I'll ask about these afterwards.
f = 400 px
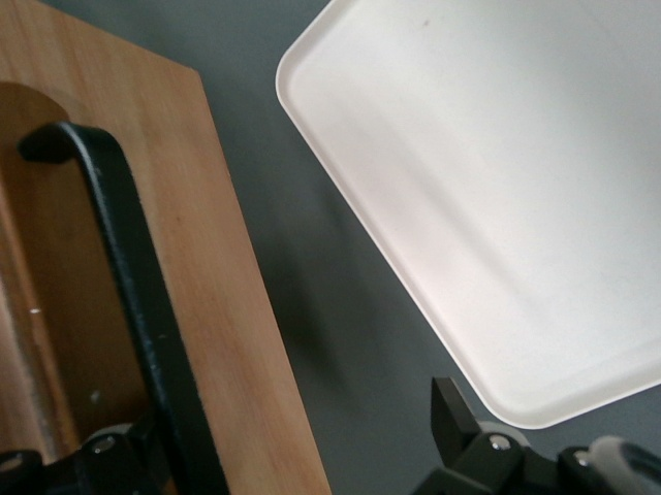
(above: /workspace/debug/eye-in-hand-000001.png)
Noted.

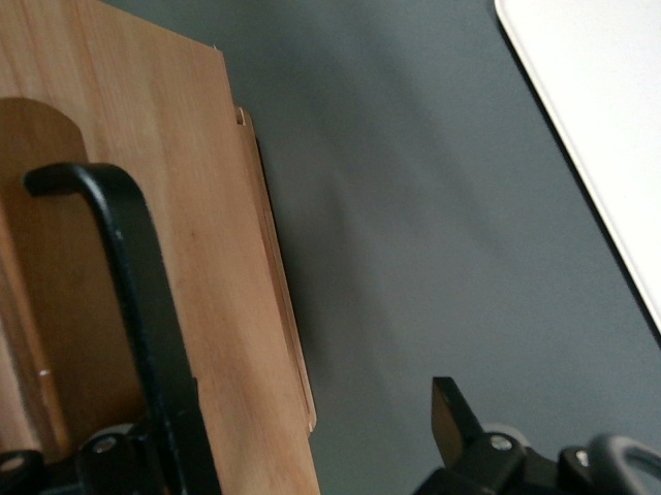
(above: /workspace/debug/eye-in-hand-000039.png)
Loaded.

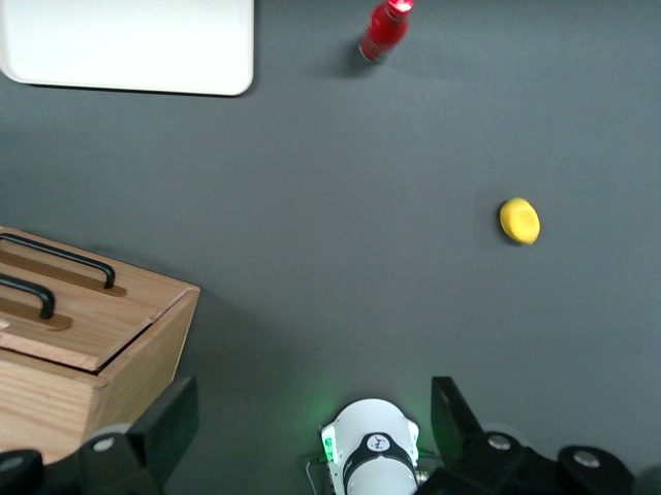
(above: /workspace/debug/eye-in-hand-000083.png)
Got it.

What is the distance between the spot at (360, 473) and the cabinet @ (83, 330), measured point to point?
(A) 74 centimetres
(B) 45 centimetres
B
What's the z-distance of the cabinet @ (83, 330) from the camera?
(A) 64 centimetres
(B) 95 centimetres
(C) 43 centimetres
C
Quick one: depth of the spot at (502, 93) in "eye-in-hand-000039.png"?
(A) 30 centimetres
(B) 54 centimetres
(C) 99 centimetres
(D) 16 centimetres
A
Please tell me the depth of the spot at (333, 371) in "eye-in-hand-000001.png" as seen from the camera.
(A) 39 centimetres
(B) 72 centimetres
A
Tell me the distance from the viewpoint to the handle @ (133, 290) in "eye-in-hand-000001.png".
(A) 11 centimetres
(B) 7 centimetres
A
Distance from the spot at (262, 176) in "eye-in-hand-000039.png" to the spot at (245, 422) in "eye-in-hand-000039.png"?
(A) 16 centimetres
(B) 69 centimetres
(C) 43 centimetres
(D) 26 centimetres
D
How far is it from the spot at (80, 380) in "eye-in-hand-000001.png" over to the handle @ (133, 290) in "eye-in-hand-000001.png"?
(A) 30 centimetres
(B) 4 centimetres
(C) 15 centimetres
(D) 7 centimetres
B
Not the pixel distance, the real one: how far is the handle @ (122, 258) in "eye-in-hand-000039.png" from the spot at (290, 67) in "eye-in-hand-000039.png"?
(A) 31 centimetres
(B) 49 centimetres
A
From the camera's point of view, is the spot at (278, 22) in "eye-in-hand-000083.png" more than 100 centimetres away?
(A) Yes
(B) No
B
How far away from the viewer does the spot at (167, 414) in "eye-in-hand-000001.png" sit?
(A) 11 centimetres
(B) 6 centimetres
A
